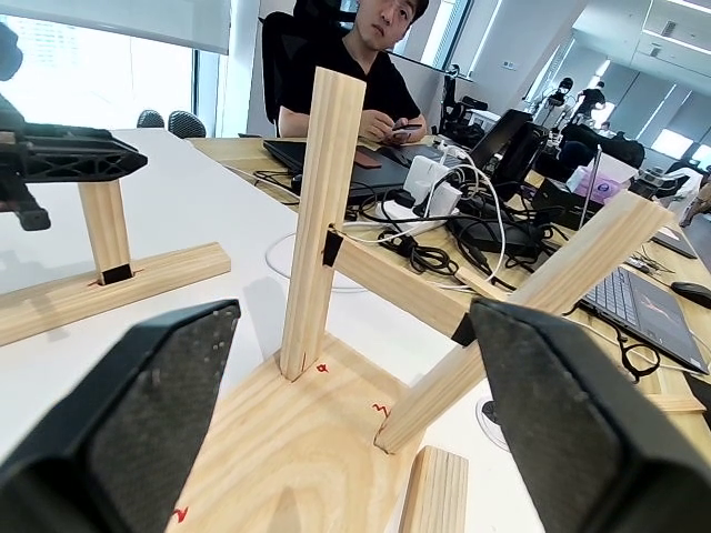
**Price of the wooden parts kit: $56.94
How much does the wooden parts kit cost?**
It costs $56.94.

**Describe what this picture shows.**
Dark gripper jaws are in front of a partly assembled wooden frame on a white table, with a man sitting behind it at a cluttered desk in an office.

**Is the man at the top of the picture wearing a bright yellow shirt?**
No, his shirt is black.

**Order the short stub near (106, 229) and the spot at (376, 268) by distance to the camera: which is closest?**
the spot at (376, 268)

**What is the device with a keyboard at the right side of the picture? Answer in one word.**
Laptop

